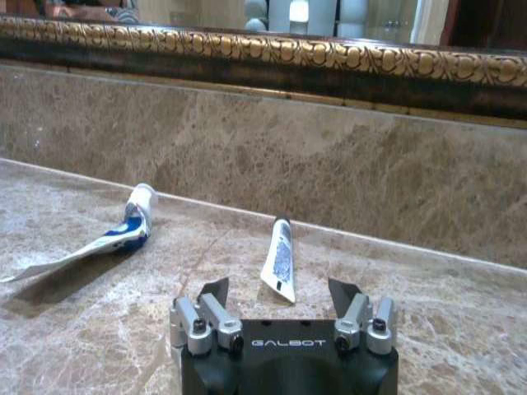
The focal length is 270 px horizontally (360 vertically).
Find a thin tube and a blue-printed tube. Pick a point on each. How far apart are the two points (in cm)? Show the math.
Thin tube: at (277, 259), depth: about 26.0 cm
Blue-printed tube: at (108, 239), depth: about 25.6 cm
Gap across the image: about 16.4 cm
Depth gap = 26.0 - 25.6 = 0.4 cm
Distance = sqrt(gap across the image^2 + depth gap^2) = sqrt(16.4^2 + 0.4^2) = 16.4 cm
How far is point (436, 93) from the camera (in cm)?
30.5
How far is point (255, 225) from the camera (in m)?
0.35
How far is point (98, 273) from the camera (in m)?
0.24
